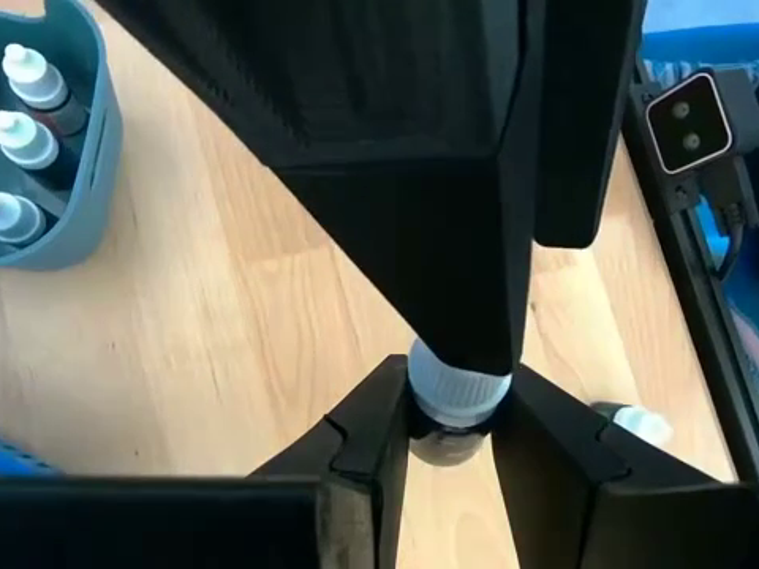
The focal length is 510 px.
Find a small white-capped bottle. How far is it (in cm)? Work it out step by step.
Position in the image: (38, 84)
Edge pixels: (26, 102), (61, 74)
Size in the image = √((61 - 26)² + (102 - 74)²) = 45 px
Actual size ≈ 1.8 cm
Distance = focal length × actual size / size in the image = 510 × 1.8 / 45 = 20.4 cm
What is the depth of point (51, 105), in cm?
21.3
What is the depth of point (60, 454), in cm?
21.6
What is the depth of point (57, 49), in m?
0.221
